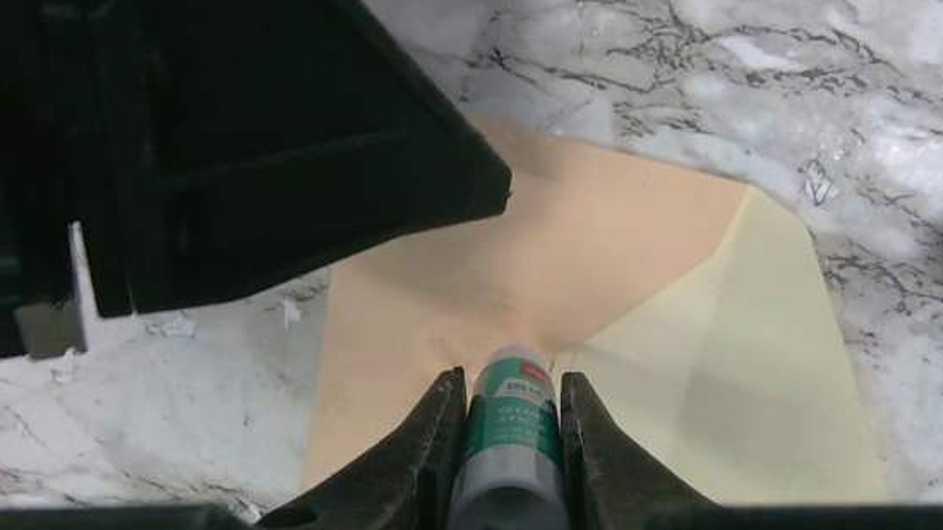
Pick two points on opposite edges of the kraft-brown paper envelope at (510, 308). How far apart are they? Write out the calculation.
Physical size ≈ 15.0 cm
Edge pixels: (330, 300), (836, 323)
Size in pixels = √((836 - 330)² + (323 - 300)²) = 507 px
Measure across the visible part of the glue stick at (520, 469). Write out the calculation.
Physical size ≈ 1.6 cm
Edge pixels: (460, 469), (559, 469)
Size in pixels = 559 - 460 = 99 px
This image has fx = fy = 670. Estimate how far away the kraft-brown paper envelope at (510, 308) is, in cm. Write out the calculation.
Distance from the camera = focal length · physical size / size in pixels = 670 · 15.0 / 507 = 19.8 cm
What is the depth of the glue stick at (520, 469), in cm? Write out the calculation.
Distance from the camera = focal length · physical size / size in pixels = 670 · 1.6 / 99 = 10.8 cm
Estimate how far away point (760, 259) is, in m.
0.185
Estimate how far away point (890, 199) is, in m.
0.176
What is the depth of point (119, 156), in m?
0.095
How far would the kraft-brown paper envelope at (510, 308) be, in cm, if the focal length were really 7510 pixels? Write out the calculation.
Distance from the camera = focal length · physical size / size in pixels = 7510 · 15.0 / 507 = 222.2 cm
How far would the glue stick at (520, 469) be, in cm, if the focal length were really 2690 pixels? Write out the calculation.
Distance from the camera = focal length · physical size / size in pixels = 2690 · 1.6 / 99 = 43.5 cm
